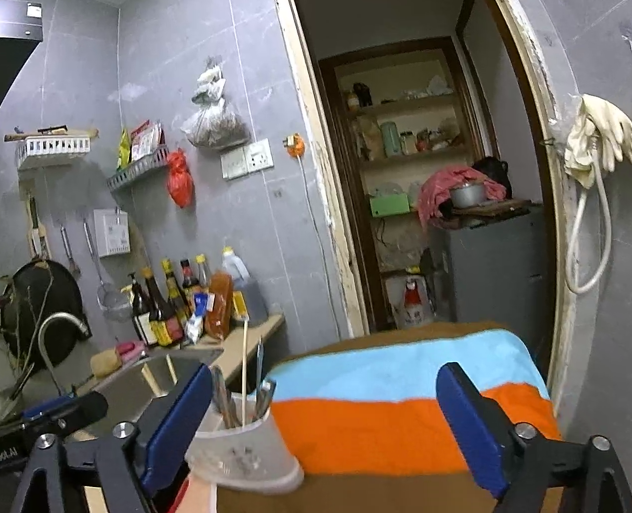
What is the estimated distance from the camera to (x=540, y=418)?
0.305 m

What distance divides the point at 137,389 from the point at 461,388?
0.997 metres

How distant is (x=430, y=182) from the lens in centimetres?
175.4

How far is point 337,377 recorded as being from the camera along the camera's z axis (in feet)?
1.739

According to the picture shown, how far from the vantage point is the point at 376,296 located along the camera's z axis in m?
2.181

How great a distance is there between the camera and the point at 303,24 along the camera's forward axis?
0.836 metres

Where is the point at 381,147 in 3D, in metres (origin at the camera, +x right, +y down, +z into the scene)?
(0.448, -0.759, 2.001)

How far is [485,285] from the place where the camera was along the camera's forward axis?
1130 millimetres

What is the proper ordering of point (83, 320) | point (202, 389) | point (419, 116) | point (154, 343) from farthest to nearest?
point (419, 116), point (154, 343), point (83, 320), point (202, 389)

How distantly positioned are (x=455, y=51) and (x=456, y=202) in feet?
3.877

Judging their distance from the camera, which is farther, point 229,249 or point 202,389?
point 229,249

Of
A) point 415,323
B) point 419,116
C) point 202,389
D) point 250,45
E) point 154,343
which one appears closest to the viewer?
point 202,389

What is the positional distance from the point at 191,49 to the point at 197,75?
0.128 meters

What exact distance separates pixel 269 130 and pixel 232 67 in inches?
10.88

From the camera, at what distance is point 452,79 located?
5.468 ft

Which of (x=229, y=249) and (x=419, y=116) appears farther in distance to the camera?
(x=419, y=116)

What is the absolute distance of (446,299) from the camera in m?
1.446

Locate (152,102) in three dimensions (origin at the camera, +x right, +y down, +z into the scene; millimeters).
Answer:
(-612, -596, 937)

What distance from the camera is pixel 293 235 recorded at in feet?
3.015

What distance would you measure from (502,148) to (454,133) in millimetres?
440

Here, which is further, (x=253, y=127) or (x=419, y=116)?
(x=419, y=116)

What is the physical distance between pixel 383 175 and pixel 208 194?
1.441 metres

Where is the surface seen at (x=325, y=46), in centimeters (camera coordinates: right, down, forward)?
(6.3, -151.7, 183.8)
